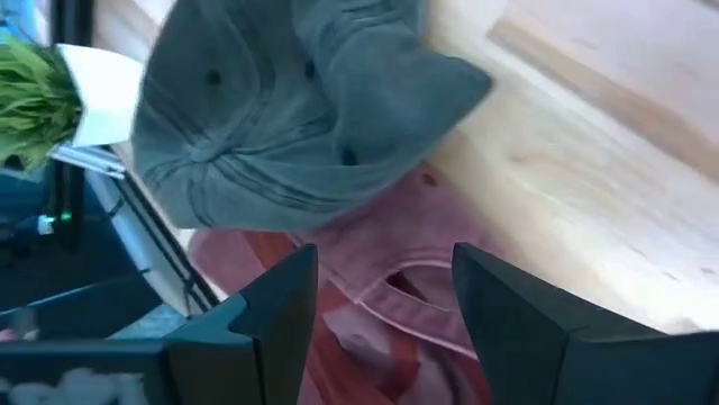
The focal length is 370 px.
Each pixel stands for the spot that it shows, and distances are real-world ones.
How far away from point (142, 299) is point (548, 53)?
9.965ft

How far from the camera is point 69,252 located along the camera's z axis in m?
0.64

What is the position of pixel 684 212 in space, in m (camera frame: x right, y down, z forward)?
(0.126, 0.003, 0.139)

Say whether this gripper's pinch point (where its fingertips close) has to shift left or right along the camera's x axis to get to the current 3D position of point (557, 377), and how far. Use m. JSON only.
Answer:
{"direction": "right", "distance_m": 0.023}

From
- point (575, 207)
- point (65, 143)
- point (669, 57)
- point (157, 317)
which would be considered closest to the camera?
point (669, 57)

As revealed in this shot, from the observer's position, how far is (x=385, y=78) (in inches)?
7.10

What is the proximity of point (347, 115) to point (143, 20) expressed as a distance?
11.78 inches

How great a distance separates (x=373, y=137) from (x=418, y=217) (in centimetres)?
4.9

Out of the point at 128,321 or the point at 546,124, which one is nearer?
the point at 546,124

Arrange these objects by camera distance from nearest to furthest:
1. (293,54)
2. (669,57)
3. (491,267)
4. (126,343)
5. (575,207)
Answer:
1. (126,343)
2. (491,267)
3. (669,57)
4. (575,207)
5. (293,54)

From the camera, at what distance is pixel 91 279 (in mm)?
2563

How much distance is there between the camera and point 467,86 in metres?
0.17

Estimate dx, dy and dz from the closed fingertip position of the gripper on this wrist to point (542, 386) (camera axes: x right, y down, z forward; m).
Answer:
(0.023, 0.014, -0.044)

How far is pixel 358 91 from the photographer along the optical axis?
0.18 metres

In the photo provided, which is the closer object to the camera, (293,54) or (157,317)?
(293,54)

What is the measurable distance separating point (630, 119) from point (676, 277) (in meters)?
0.07

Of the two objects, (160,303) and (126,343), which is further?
(160,303)

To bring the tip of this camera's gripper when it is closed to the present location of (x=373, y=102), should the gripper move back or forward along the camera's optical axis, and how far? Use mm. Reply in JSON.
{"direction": "forward", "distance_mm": 72}

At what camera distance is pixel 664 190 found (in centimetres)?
14.1

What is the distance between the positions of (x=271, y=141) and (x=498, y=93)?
117 mm

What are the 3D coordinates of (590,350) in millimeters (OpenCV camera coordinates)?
(35, 22, 54)

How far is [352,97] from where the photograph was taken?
0.18 metres

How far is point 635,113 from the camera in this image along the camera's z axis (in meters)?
0.14

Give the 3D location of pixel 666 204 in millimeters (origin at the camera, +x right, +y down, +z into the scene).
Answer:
(121, 0, 142)

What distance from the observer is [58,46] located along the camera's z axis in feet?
1.02

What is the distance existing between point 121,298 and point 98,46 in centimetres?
266.5

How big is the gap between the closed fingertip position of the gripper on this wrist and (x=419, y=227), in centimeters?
8.9
